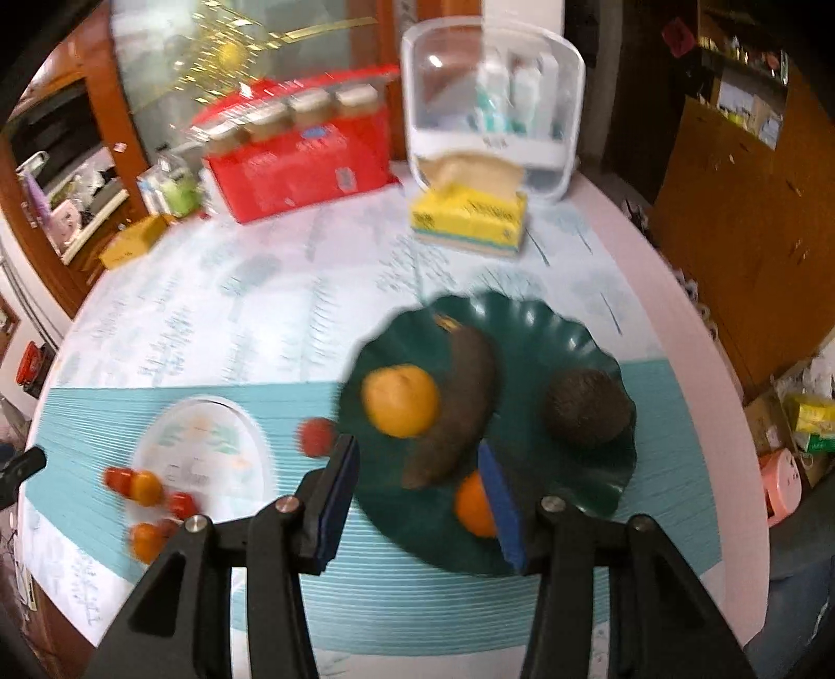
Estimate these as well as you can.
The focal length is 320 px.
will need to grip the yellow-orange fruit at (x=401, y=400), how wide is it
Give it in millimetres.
around 54 mm
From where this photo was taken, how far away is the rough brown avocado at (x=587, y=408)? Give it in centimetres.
around 19.4 cm
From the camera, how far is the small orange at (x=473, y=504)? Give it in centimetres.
around 17.8 cm
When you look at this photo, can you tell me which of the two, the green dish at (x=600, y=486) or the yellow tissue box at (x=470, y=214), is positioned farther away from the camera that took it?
the yellow tissue box
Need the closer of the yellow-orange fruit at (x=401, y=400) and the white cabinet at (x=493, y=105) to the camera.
the yellow-orange fruit
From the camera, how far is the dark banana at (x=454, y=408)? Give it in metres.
around 0.218 m
